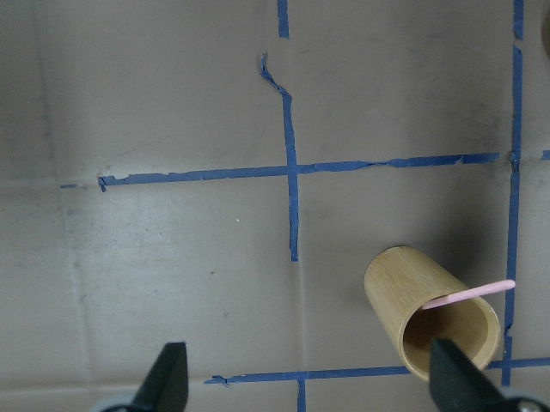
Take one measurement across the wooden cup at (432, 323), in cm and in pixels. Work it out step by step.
Physical size ≈ 14.3 cm
Edge pixels: (366, 271), (485, 365)
Apparent size = √((485 − 366)² + (365 − 271)²) = 152 px
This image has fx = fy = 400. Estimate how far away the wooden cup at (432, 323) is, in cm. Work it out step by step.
Distance from the camera = focal length × physical size / apparent size = 400 × 14.3 / 152 = 37.6 cm
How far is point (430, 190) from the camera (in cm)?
42.4
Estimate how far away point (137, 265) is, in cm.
44.0
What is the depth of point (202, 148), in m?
0.419
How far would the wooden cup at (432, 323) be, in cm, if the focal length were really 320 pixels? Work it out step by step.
Distance from the camera = focal length × physical size / apparent size = 320 × 14.3 / 152 = 30.1 cm
